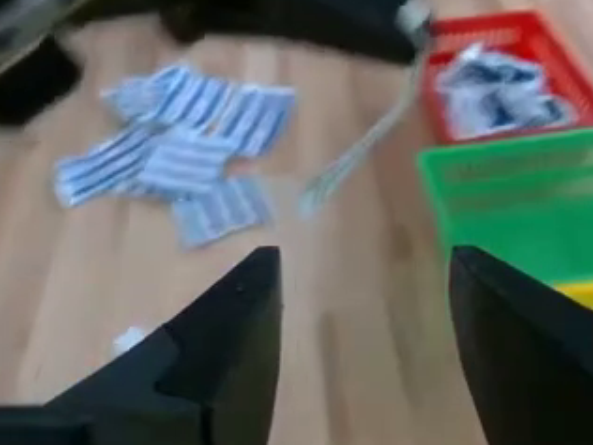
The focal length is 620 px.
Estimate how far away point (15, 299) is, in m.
0.395
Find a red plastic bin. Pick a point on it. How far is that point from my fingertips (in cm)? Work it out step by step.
Where the fingertips would meet: at (380, 280), depth: about 10.9 cm
Red plastic bin: at (515, 30), depth: about 50.6 cm
Ahead = object depth - fingertip depth = 50.6 - 10.9 = 39.7 cm
Right of the fingertips: about 15.0 cm
Down from the fingertips: about -13.8 cm
Straight-line distance = sqrt(ahead^2 + right^2 + down^2) = sqrt(39.7^2 + 15.0^2 + (-13.8)^2) = 44.6 cm
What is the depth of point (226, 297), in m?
0.083
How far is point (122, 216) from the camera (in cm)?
44.4
